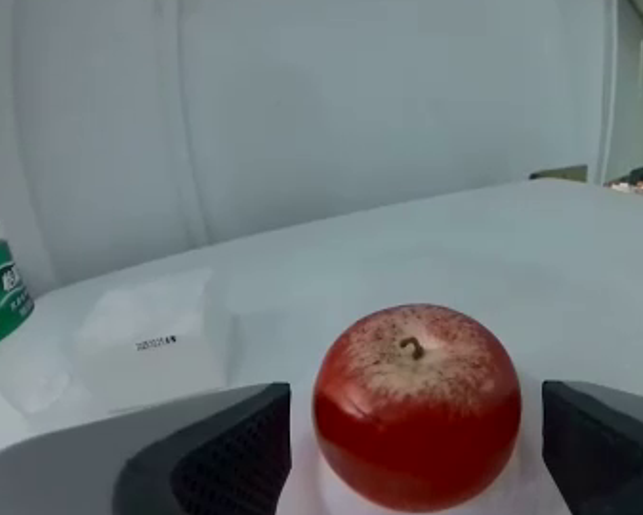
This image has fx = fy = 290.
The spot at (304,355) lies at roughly 21.2 centimetres from the camera.
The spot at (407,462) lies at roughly 8.9 centimetres from the camera.
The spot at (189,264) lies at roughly 42.0 centimetres from the camera.
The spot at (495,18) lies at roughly 55.9 centimetres from the camera.
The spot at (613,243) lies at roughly 25.0 centimetres from the camera.
